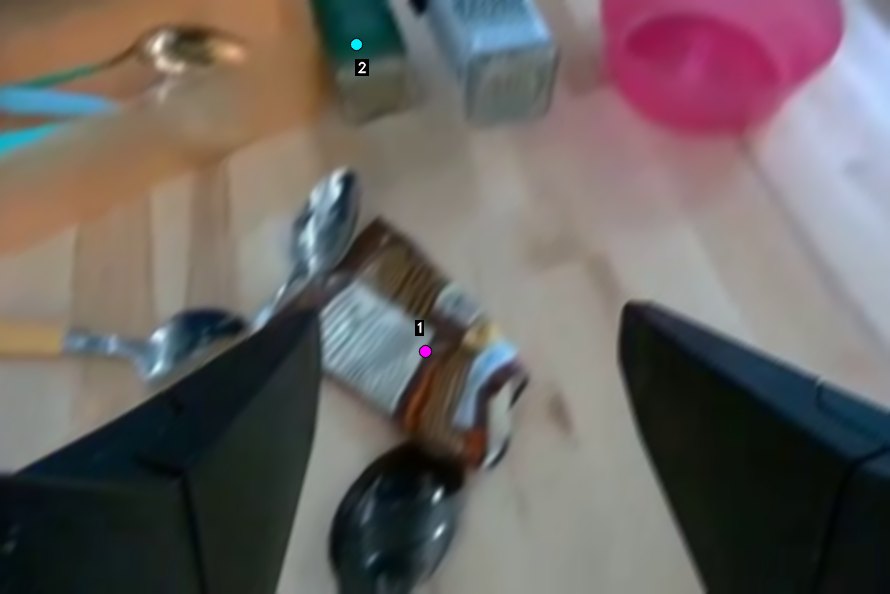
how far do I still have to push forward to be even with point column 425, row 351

Point column 425, row 351 is 145 mm ahead.

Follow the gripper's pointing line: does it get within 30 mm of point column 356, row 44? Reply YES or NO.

NO

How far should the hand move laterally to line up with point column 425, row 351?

It comes to 10 mm left.

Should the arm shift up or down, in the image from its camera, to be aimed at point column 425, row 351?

The gripper should go down.

